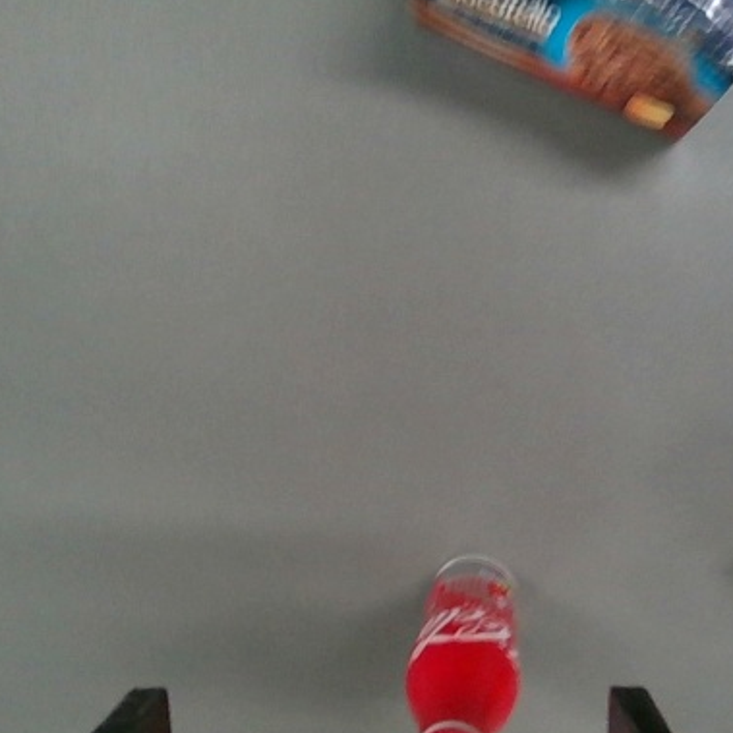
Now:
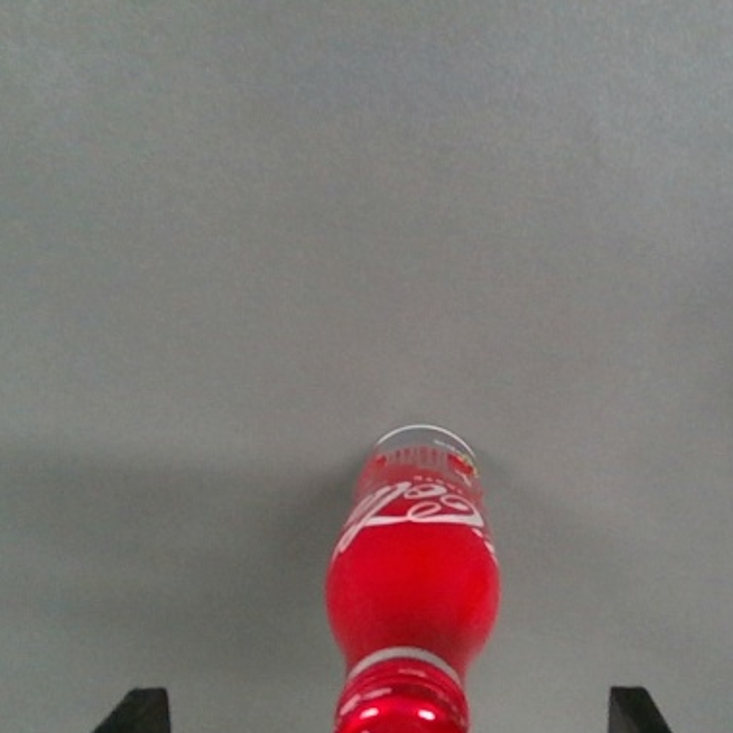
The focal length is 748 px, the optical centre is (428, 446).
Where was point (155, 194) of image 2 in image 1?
[287, 404]
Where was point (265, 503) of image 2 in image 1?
[363, 611]
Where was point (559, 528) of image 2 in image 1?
[577, 628]
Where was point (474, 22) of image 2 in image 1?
[497, 285]
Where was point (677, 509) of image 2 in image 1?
[665, 613]
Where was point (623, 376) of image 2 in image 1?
[617, 517]
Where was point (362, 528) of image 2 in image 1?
[427, 644]
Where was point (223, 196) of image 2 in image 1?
[332, 403]
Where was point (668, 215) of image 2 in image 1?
[641, 404]
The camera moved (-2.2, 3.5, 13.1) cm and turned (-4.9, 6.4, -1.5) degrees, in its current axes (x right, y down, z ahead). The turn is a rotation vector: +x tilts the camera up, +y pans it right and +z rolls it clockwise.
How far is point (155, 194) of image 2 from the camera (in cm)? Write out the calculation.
In image 1: (287, 404)
Lens distortion: small
Without the rotation = (287, 404) rotated by (4.9, -6.4, 1.5) degrees = (199, 332)
Parallax in y = 332 - 194 = 138 px
Pixels from centre = 332 - 446 = -114 px
Depth = (focal length * move down - pixels from centre * move ahead) / parallax = (748 * 3.5 - (-114) * 13.1) / 138 = (2618 - (-1493.4)) / 138 = 4111.4 / 138 = 29.8 cm
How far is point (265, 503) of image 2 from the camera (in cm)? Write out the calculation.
In image 1: (363, 611)
Lens distortion: small
Without the rotation = (363, 611) rotated by (4.9, -6.4, 1.5) degrees = (276, 544)
Parallax in y = 544 - 503 = 41 px
Pixels from centre = 544 - 446 = 98 px
Depth = (focal length * move down - pixels from centre * move ahead) / parallax = (748 * 3.5 - 98 * 13.1) / 41 = (2618 - 1283.8) / 41 = 1334.2 / 41 = 32.5 cm
